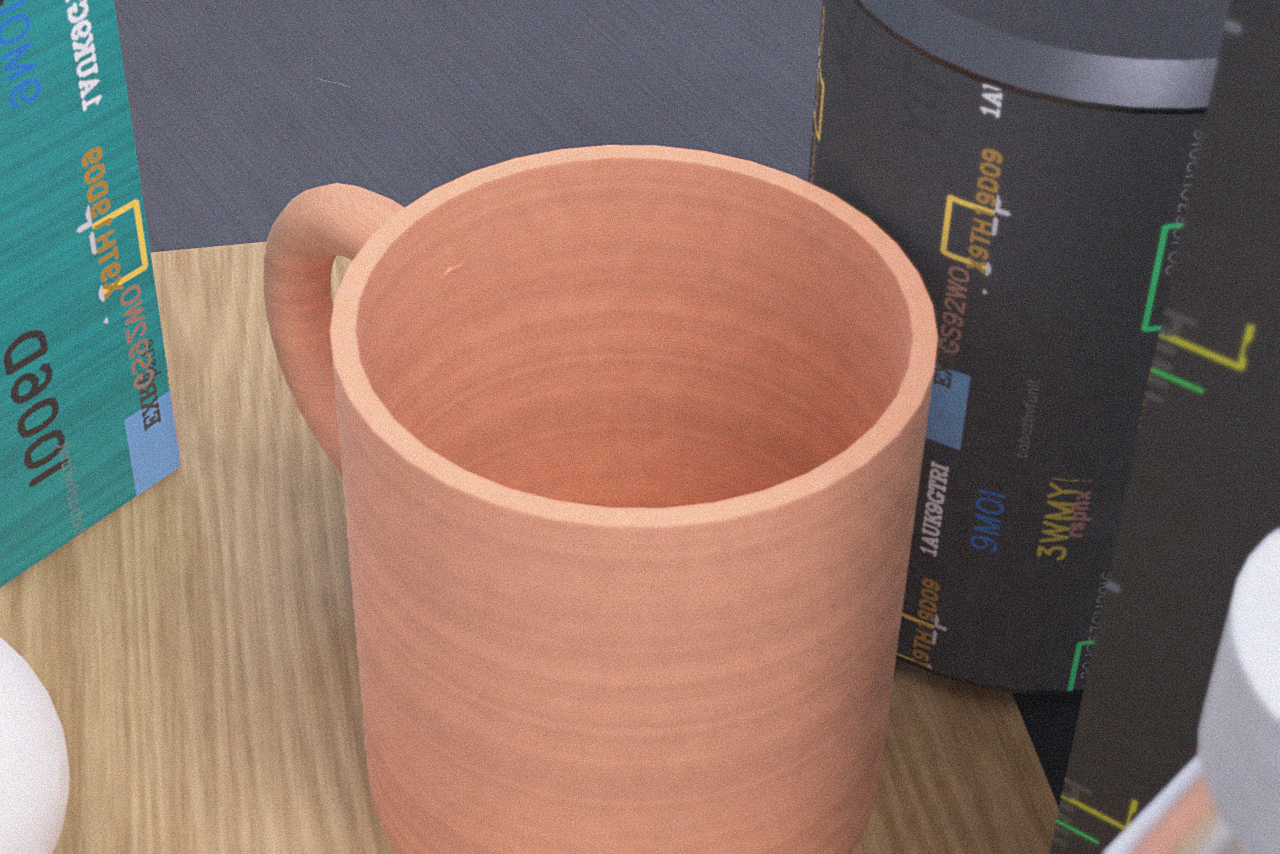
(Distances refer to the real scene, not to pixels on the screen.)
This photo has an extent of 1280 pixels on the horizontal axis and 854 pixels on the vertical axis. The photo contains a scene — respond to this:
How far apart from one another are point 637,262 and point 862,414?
0.038 meters

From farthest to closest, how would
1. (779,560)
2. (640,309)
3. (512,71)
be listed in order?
(512,71) > (640,309) > (779,560)

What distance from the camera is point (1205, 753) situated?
16.7cm

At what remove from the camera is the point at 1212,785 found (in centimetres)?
16.6

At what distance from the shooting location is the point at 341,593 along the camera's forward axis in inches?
14.38

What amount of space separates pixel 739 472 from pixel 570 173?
5.6 centimetres

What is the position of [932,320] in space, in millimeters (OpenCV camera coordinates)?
(36, -13, 291)

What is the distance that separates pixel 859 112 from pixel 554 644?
80 mm

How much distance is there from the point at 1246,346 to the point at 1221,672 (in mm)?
63

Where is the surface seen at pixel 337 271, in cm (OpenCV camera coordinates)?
(-5.4, -2.8, 42.5)

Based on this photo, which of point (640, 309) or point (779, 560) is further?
point (640, 309)

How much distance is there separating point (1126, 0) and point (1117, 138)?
0.063 feet

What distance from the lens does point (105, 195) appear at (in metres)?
0.343

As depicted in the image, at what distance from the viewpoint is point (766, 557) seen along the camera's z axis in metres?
0.271

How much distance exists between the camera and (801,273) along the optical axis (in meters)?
0.318

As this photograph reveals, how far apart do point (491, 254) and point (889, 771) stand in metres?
0.094

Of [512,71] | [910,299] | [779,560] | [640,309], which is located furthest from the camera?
[512,71]

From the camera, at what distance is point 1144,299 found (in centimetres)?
29.8

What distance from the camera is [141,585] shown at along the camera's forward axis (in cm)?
36.6

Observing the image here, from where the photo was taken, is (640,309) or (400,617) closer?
(400,617)

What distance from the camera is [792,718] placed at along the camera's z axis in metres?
0.293

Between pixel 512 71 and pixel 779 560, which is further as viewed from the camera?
pixel 512 71

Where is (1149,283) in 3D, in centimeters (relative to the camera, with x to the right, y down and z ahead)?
(6.4, -1.8, 29.7)
